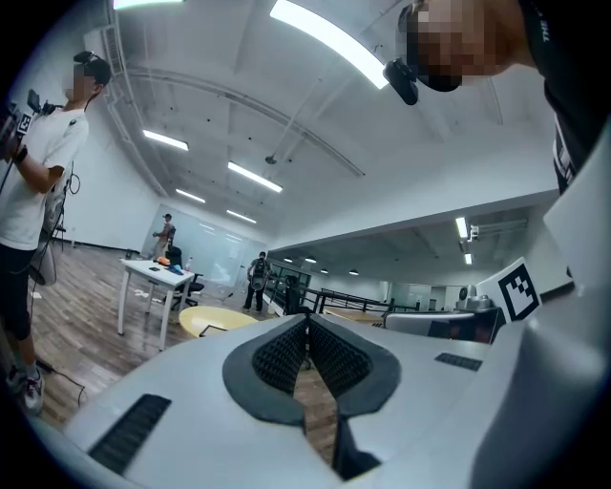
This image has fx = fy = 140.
What's the distance from my viewpoint to the spot at (320, 163) (feet)? Return JSON.
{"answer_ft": 9.8}

From where this photo was taken, how far away is the round desk at (224, 314) (feet)? Return JSON.
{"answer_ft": 3.2}

The spot at (333, 225) is how far from the camera (feet)? Return JSON.
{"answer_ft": 9.8}

How much distance separates the camera from the spot at (243, 213) (feet)? Return JSON.
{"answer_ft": 20.3}

